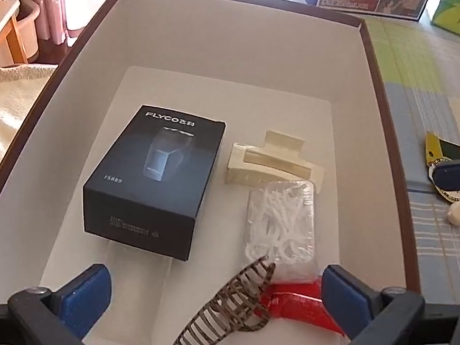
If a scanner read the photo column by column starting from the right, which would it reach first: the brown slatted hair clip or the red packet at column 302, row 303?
the red packet
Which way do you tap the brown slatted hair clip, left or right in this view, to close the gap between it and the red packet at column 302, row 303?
right
